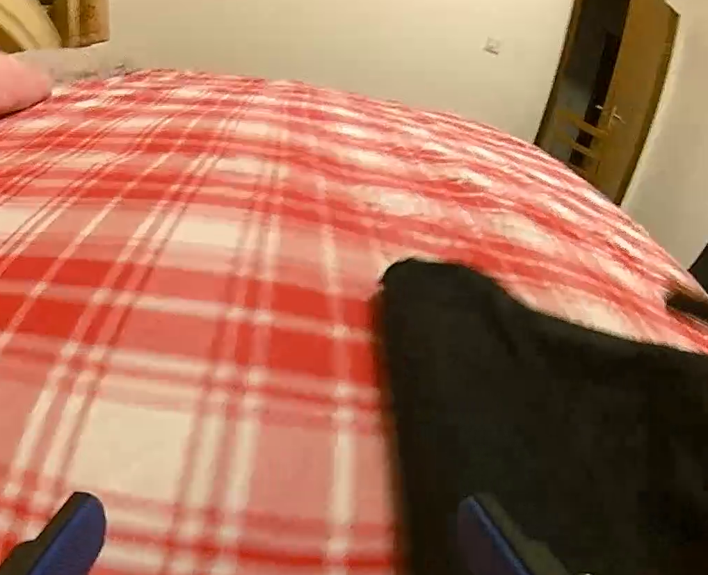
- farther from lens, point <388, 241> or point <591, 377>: point <388, 241>
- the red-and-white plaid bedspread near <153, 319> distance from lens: 193 mm
